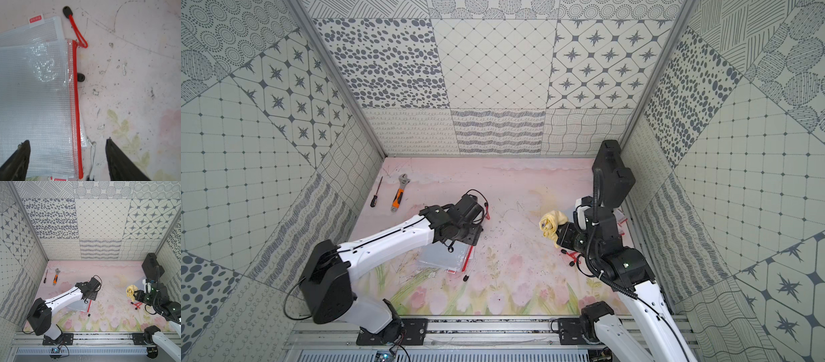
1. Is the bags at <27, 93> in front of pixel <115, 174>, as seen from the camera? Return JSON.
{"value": false}
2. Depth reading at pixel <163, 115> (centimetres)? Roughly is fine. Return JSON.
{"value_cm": 21}
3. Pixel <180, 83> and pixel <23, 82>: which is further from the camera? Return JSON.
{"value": "pixel <180, 83>"}
